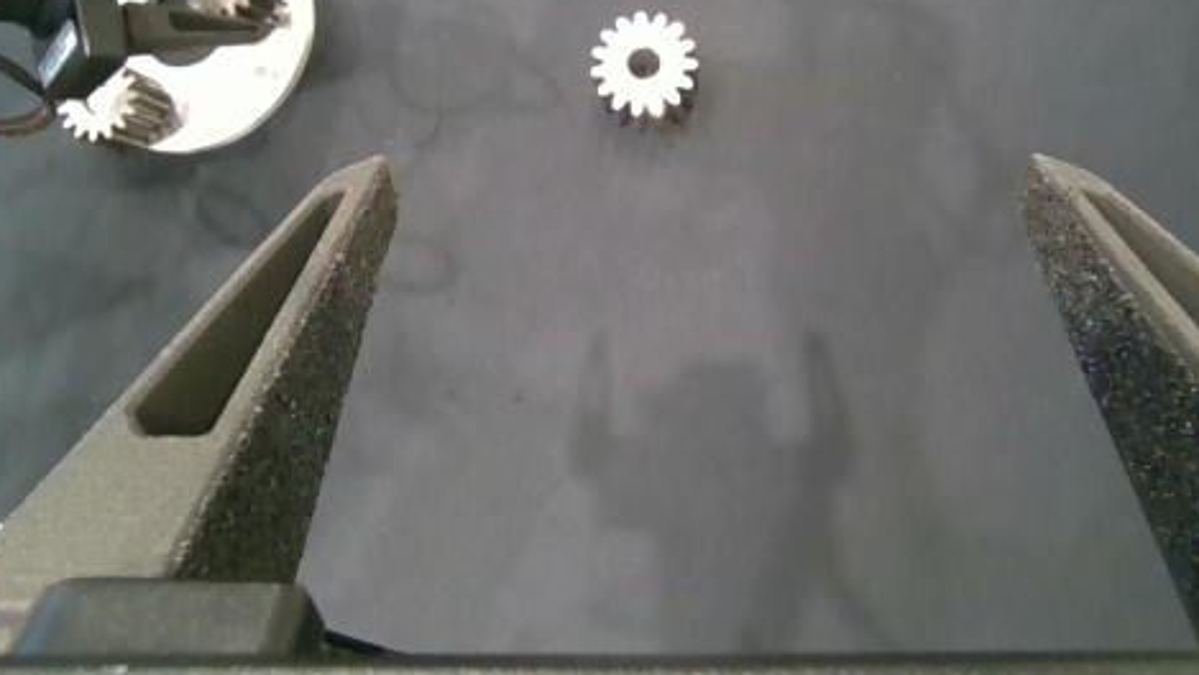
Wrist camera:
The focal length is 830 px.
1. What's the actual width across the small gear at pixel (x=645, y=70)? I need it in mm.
I'd put it at 48 mm.
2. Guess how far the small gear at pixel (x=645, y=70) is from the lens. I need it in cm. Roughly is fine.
I'd say 41 cm.
